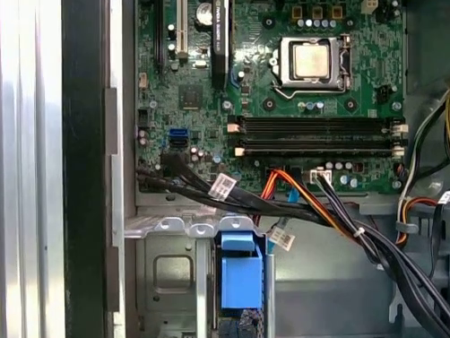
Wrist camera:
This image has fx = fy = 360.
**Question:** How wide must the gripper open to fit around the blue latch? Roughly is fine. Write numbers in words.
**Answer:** two centimetres

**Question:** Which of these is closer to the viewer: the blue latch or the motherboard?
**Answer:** the blue latch

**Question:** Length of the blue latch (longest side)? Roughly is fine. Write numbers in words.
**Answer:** four centimetres

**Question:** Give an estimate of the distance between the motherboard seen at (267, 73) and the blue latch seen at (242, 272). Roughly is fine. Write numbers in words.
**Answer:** twenty-one centimetres

